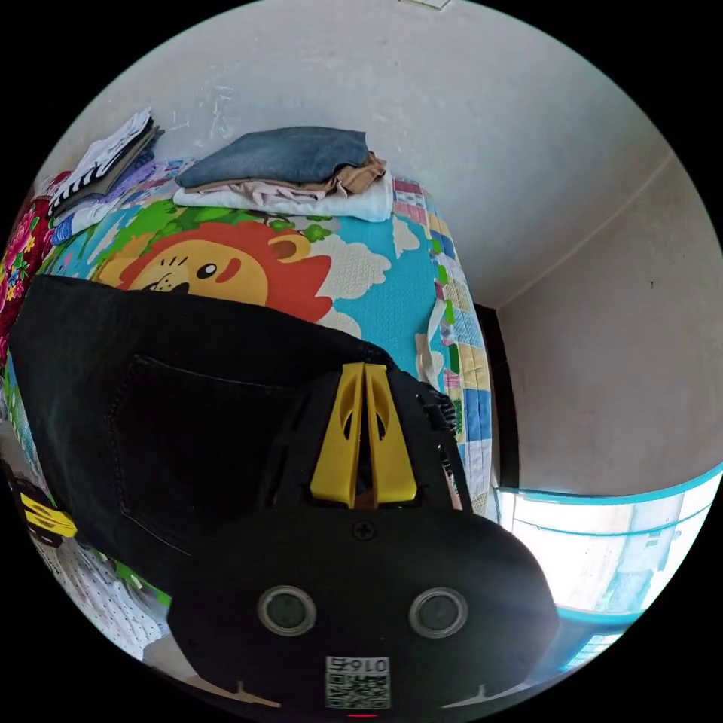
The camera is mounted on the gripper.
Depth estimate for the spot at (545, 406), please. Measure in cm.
In camera coordinates, the spot at (545, 406) has a depth of 92 centimeters.

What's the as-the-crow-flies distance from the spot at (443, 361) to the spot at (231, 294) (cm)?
Straight-line distance, the spot at (443, 361) to the spot at (231, 294): 33 centimeters.

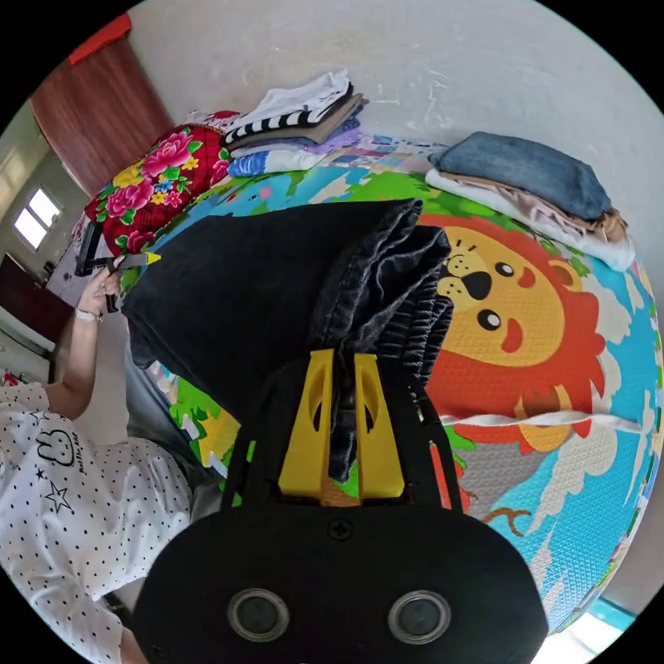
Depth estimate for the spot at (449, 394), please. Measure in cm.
In camera coordinates, the spot at (449, 394) has a depth of 23 centimeters.

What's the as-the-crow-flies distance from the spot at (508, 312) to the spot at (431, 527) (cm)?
Straight-line distance, the spot at (508, 312) to the spot at (431, 527): 33 centimeters.

